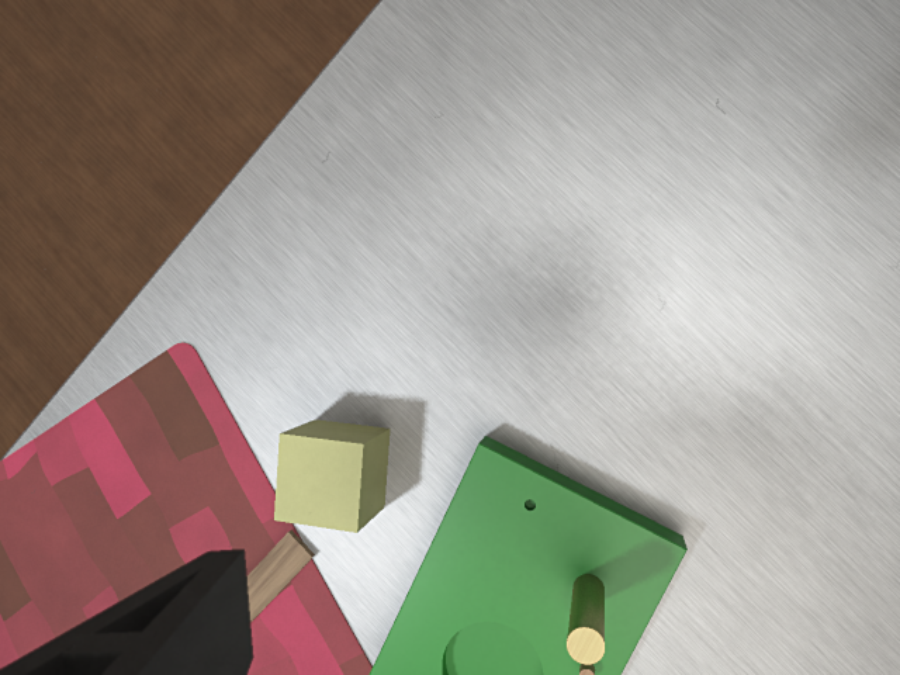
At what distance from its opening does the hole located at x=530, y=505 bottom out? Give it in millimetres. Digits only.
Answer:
4
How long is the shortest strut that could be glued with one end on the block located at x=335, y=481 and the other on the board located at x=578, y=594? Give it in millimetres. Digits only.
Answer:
28
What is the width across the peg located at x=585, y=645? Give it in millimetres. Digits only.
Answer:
13
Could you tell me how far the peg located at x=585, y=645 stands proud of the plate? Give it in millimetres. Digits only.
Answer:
50
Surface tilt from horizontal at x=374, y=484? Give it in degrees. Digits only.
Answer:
90
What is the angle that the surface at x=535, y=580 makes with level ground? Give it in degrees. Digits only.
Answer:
0
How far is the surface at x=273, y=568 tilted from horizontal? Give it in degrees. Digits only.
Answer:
0
